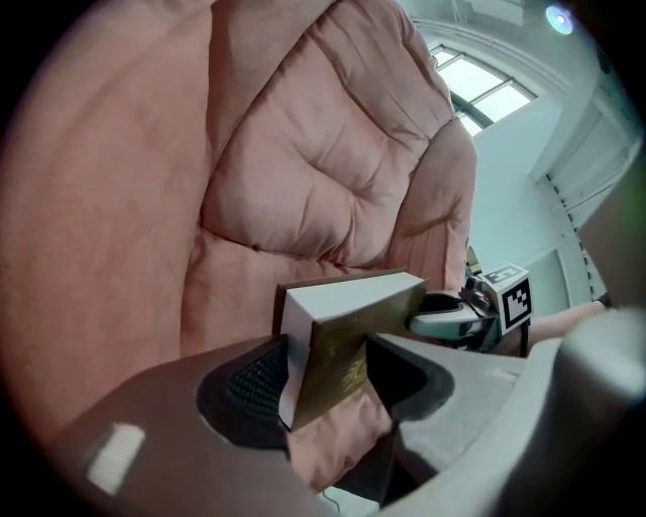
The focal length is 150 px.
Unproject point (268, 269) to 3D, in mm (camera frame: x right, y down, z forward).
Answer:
(-73, 10, 194)

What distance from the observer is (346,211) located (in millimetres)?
264

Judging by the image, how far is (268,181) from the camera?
0.16 metres

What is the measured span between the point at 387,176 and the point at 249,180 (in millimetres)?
251

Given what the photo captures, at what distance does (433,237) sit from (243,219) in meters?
0.36

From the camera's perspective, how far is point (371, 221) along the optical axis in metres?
0.29

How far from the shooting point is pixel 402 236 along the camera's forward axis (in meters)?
0.33

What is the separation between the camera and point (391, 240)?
335 mm

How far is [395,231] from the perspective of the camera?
33.3 cm

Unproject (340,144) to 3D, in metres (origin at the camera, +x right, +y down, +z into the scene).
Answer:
(0.025, -0.179, 0.199)

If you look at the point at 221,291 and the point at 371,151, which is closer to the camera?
the point at 221,291

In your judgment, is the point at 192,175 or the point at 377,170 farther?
the point at 377,170

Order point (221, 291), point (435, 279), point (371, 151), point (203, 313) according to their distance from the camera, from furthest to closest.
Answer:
point (435, 279), point (371, 151), point (221, 291), point (203, 313)

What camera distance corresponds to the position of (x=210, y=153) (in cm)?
10.4

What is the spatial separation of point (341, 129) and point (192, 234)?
0.24 meters

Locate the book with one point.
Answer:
[347, 332]

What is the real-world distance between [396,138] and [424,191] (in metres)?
0.13

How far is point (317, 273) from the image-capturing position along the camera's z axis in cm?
27.1
